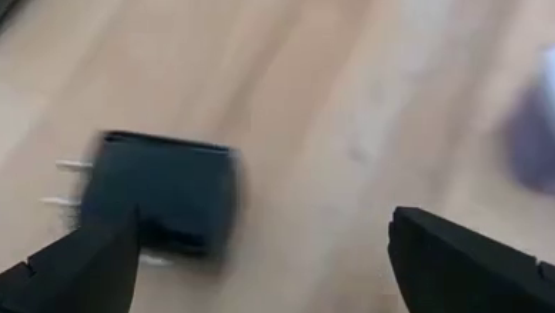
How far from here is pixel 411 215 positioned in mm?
102

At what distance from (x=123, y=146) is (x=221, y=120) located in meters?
0.043

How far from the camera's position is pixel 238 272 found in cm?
13.3

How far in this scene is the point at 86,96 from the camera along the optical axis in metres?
0.161

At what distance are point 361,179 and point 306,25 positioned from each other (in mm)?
61

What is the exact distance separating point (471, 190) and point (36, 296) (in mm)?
117

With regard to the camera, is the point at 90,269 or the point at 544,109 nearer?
the point at 90,269

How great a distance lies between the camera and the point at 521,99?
14.7 centimetres

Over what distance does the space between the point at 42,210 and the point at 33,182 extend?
12 mm

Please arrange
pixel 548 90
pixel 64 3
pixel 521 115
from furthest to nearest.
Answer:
pixel 64 3, pixel 521 115, pixel 548 90

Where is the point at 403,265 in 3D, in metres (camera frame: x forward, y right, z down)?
(0.103, 0.026, 0.023)

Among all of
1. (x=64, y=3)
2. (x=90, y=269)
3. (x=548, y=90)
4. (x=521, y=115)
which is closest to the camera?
(x=90, y=269)

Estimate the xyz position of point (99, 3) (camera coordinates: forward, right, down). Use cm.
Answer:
(17.9, -7.3, -6.2)

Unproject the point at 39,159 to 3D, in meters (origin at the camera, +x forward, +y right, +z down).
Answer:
(0.152, -0.083, 0.001)

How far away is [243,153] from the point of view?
0.147m

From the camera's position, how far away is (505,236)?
0.133m

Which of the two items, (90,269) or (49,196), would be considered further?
(49,196)

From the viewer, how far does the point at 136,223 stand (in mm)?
100

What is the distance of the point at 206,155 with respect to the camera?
0.378 ft

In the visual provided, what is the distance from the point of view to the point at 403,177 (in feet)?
0.463

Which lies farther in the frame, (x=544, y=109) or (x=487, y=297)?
(x=544, y=109)

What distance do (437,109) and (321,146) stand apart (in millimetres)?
37

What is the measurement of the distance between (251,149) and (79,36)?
0.285 feet
